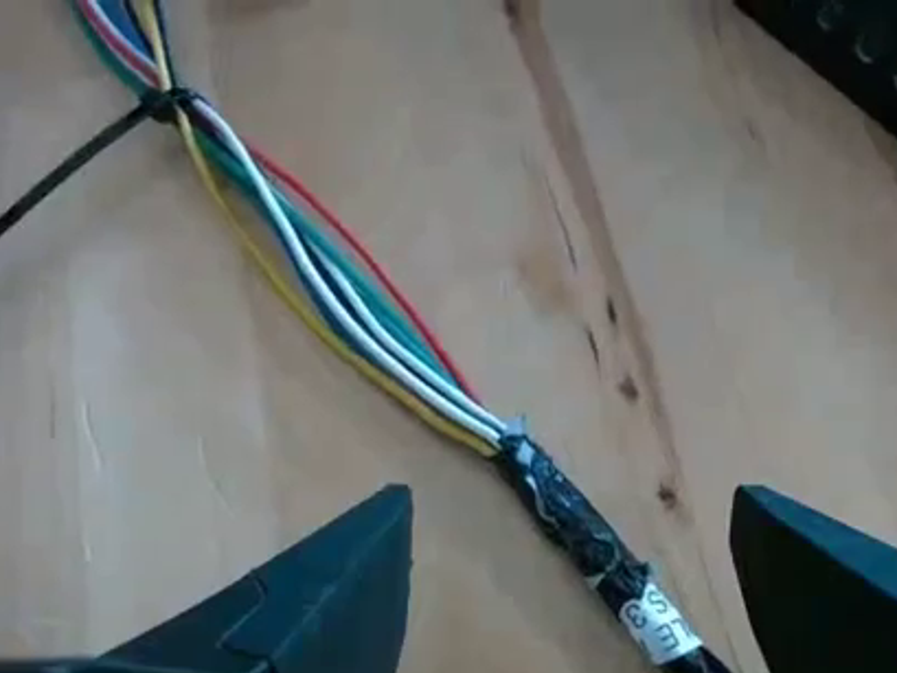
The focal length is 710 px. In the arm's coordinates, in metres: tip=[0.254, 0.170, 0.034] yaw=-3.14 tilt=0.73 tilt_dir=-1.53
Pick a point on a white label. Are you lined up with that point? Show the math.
White label: pixel (652, 621)
Spot straight below the gripper: (572, 560)
Gap right in the picture ≈ 0.016 m
Gap up in the picture ≈ -0.013 m
Picture right, in the arm's axes = (cos(yaw), sin(yaw)) = (cos(-3.14), sin(-3.14)) = (-1.000, -0.002)
Picture up, in the arm's axes = (-sin(yaw), cos(yaw)) = (0.002, -1.000)
Move = gap right * picture right + gap up * picture up = 0.016 * (-1.000, -0.002) + (-0.013) * (0.002, -1.000) = (-0.016, 0.013) m
New position = tip + move = (0.254, 0.170) + (-0.016, 0.013) = (0.238, 0.183) m
Length of the move = sqrt((-0.016)^2 + 0.013^2) = 0.021 m
Lined up (within 0.02 m)? 0.021 >= 0.02, so no
